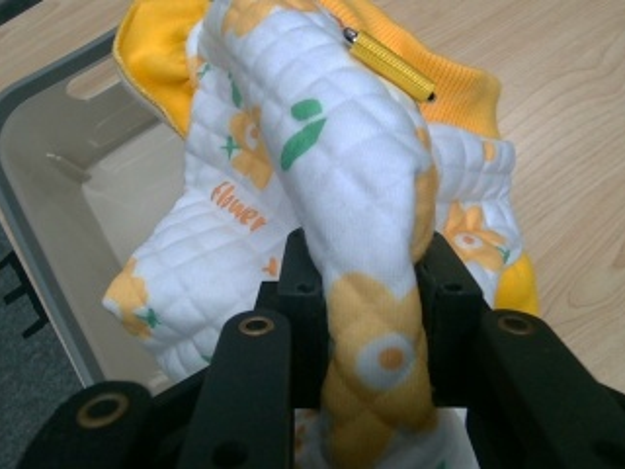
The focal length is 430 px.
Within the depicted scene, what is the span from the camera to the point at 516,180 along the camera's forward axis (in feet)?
1.010

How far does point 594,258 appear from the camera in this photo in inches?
11.40

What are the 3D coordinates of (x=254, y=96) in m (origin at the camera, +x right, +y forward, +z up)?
(-0.013, 0.094, 0.031)

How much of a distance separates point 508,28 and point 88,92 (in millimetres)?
325

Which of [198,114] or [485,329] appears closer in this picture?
[485,329]

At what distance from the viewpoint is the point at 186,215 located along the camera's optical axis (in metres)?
0.130

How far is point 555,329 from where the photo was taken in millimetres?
281

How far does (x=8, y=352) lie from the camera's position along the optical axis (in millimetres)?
930

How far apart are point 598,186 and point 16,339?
1.100 m

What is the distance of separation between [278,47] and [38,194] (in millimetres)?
246

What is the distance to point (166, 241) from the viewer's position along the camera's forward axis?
12.0cm

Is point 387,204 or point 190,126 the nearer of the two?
point 387,204

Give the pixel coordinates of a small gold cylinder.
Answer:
(387, 63)

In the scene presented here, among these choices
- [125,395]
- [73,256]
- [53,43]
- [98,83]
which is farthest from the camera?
[53,43]

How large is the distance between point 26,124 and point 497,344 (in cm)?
31.0

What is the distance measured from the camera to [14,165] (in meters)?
0.264

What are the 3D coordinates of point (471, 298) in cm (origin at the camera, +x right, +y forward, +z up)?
(2.9, 7.7, -1.2)

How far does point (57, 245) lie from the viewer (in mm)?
256
